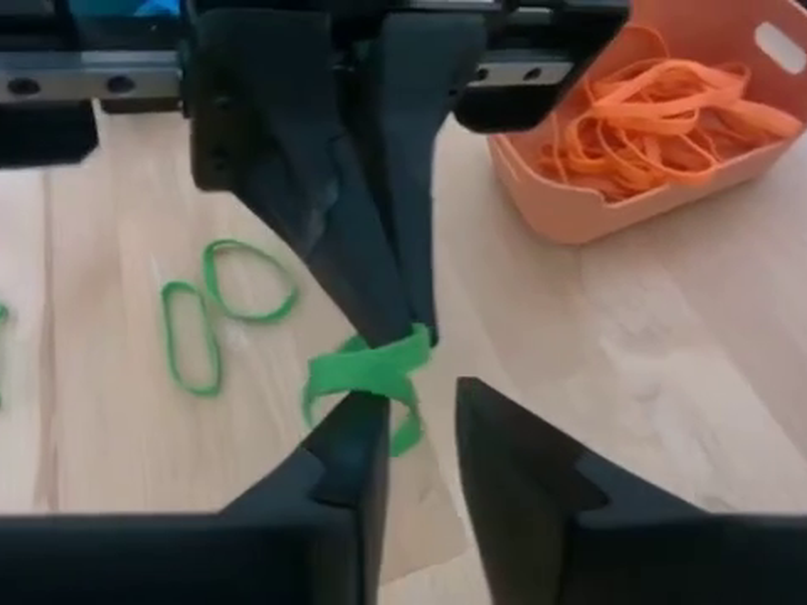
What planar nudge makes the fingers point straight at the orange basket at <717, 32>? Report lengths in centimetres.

right 17.0 cm and up 9.0 cm

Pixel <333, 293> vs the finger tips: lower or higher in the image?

higher

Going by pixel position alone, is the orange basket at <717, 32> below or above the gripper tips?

above

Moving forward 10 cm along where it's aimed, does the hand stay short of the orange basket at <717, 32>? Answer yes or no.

yes

